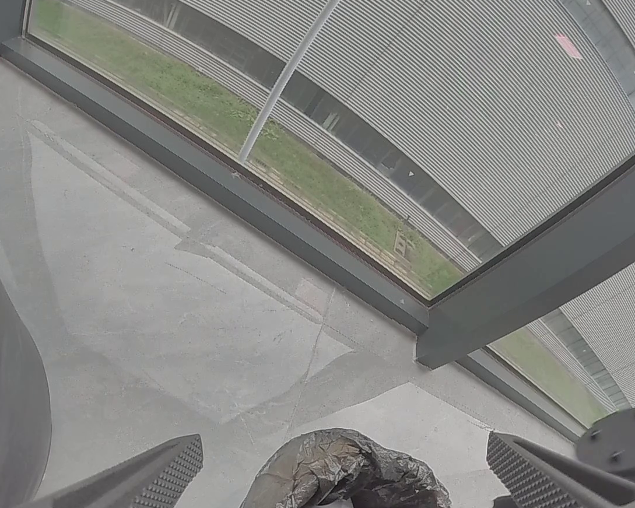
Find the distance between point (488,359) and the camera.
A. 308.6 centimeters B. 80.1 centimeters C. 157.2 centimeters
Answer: B
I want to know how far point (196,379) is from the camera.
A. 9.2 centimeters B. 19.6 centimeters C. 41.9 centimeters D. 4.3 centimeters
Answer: C
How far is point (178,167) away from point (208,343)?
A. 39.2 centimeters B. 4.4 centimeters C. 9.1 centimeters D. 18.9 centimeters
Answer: A
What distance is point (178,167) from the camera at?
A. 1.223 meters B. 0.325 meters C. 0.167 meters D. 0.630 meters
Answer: D
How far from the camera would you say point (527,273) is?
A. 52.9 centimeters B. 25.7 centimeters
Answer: A
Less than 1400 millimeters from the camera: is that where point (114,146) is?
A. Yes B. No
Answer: A
